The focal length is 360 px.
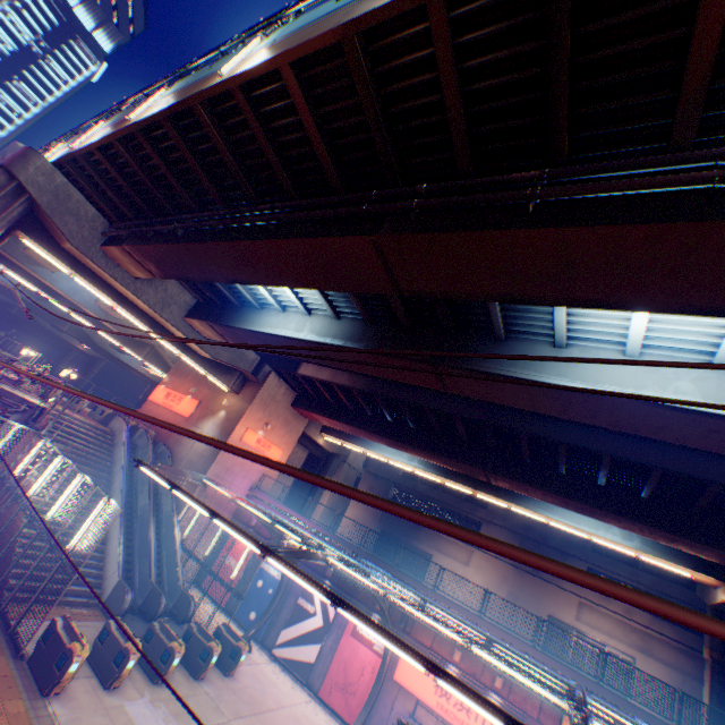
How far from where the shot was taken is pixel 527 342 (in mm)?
11484

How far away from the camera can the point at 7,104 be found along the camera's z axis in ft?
217

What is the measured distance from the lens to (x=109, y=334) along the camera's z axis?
1272 inches

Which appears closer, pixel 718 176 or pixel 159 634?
pixel 718 176

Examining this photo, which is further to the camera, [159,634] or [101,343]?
[101,343]

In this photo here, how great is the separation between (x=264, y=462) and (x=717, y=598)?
91.8 ft

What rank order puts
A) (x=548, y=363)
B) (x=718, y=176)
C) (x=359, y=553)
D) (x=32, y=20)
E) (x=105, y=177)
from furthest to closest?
(x=32, y=20)
(x=359, y=553)
(x=105, y=177)
(x=548, y=363)
(x=718, y=176)

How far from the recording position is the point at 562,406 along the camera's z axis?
11195 mm

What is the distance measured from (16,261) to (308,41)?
30.5 m

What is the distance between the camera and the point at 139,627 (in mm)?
16547

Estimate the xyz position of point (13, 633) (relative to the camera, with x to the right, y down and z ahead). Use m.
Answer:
(-11.67, 9.06, 12.10)

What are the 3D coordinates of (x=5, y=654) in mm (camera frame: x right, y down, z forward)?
(-11215, 9153, 11375)

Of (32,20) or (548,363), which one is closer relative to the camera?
(548,363)

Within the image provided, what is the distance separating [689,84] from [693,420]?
24.9 feet

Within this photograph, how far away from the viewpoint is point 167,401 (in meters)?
30.8

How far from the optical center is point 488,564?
36281 millimetres

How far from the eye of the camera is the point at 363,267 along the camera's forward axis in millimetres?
9844

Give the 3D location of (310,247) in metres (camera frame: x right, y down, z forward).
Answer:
(-1.44, -3.21, 10.13)

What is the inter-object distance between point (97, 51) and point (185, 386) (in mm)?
89052

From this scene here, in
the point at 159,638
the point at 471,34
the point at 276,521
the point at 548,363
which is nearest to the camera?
the point at 471,34

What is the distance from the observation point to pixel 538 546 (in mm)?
35438

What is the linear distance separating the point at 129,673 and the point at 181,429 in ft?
54.2

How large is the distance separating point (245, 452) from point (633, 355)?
37.2 feet
